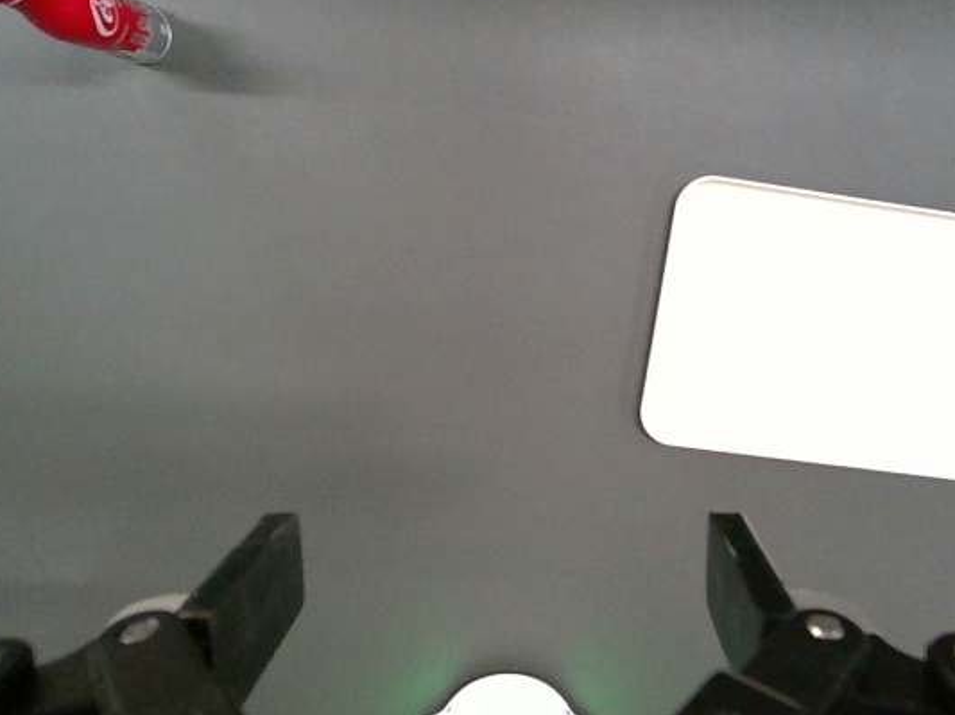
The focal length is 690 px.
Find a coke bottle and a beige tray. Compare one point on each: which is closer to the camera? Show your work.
Coke bottle: at (76, 6), depth: about 48.8 cm
Beige tray: at (848, 325), depth: about 66.5 cm
Compare the depths: 48.8 < 66.5
Closer to the camera: coke bottle
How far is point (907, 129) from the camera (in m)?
0.641
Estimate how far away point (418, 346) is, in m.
0.654
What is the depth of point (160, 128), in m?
0.616
